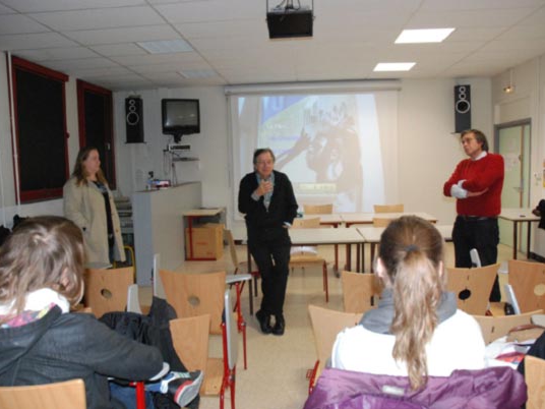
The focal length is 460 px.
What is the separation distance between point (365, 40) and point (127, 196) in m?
4.67

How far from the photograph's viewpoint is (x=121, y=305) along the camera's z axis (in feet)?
9.01

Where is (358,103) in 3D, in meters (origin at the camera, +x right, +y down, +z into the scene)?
(1.39, -1.64, 7.46)

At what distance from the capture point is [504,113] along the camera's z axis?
693 centimetres

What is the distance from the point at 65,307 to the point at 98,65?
506cm

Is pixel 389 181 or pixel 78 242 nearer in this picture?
pixel 78 242

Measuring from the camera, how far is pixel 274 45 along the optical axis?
500cm

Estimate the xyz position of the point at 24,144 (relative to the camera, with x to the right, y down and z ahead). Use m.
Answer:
(-2.84, -0.68, 5.24)

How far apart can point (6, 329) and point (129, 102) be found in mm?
6727

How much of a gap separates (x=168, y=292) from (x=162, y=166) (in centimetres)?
537

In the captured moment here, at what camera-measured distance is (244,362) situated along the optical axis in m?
3.20

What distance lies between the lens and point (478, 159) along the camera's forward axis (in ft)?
12.6

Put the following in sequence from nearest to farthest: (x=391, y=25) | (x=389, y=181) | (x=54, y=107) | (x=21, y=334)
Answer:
(x=21, y=334)
(x=391, y=25)
(x=54, y=107)
(x=389, y=181)

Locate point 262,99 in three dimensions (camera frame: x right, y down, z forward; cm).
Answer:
(-16, -173, 757)

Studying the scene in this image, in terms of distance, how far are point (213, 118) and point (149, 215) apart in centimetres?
293

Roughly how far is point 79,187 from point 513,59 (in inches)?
219

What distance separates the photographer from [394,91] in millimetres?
7384

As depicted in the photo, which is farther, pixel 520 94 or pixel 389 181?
pixel 389 181

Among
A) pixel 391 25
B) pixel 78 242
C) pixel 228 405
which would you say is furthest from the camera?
pixel 391 25

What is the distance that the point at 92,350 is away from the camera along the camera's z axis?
51.2 inches

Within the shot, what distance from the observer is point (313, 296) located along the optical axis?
188 inches

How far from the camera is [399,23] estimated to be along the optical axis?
433 cm

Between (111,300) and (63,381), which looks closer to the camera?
(63,381)
